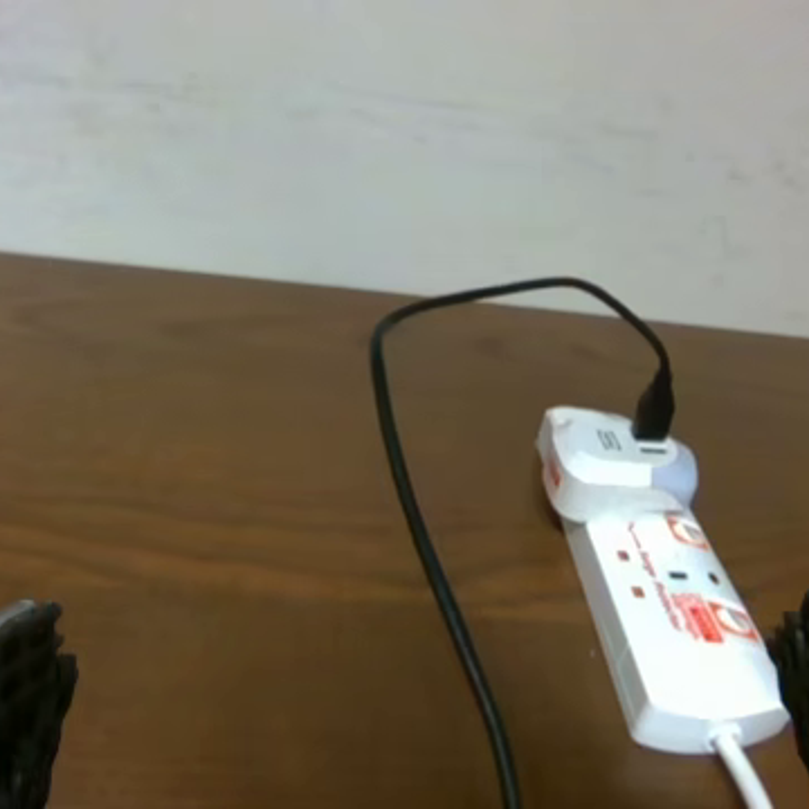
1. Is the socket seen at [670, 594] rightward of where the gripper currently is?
Yes.
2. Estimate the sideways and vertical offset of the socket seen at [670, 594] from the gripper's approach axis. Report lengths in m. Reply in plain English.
In the tool frame, pointing the fingers straight at the socket seen at [670, 594] calls for a shift of 0.115 m to the right and 0.137 m down.
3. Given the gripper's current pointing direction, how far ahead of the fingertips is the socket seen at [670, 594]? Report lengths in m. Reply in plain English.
Counting only the direction the gripper points, the socket seen at [670, 594] is ahead of the jaw tips by 0.182 m.
